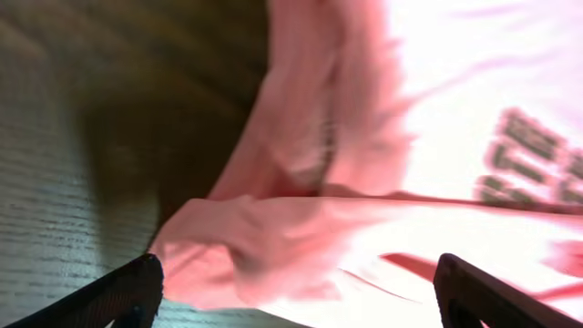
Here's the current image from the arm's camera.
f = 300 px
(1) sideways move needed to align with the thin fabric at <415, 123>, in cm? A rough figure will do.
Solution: 7 right
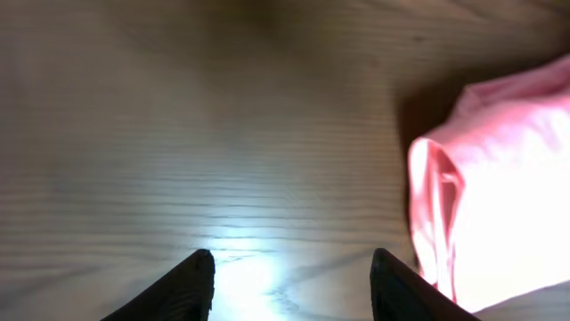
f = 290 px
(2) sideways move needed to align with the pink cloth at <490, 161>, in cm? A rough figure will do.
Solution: 12 right
